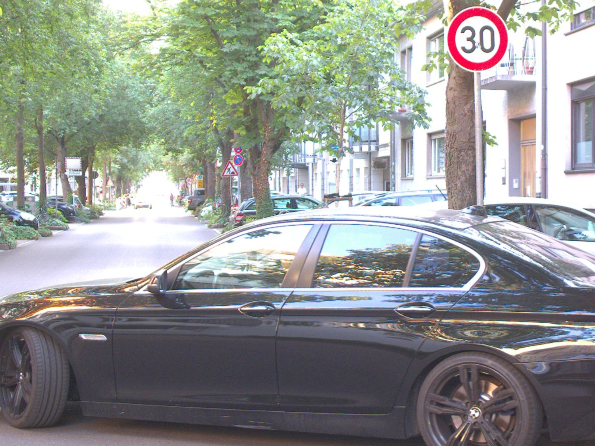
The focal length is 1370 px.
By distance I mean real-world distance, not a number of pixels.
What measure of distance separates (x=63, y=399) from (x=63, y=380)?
128 mm

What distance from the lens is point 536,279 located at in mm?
7456

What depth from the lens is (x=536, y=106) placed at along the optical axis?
3372cm

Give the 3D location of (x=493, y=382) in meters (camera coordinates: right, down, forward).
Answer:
(1.12, 0.91, 7.80)

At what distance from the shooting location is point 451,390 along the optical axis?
7.52 metres

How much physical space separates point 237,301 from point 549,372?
192 centimetres

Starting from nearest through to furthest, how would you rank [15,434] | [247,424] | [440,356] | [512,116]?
[440,356], [247,424], [15,434], [512,116]

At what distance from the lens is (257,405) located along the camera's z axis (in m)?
7.99

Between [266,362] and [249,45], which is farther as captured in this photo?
[249,45]

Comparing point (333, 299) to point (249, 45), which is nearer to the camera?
point (333, 299)

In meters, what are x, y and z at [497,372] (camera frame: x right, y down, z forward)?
(1.08, 0.80, 7.33)

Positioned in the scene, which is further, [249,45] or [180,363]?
[249,45]

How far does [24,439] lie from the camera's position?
8.47 metres

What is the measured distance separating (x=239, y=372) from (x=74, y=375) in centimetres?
123

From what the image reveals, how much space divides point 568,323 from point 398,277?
7.24ft

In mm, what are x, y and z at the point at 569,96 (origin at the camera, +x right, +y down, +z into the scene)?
(6087, -2818, 30461)

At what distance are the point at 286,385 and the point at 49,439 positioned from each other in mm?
1635

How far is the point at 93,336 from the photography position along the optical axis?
8.47 metres

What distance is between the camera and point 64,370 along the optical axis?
8.59m

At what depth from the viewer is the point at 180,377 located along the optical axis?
8.25m

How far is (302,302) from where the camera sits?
799cm

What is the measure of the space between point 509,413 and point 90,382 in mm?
2853

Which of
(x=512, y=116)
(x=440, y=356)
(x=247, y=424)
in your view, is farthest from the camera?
(x=512, y=116)
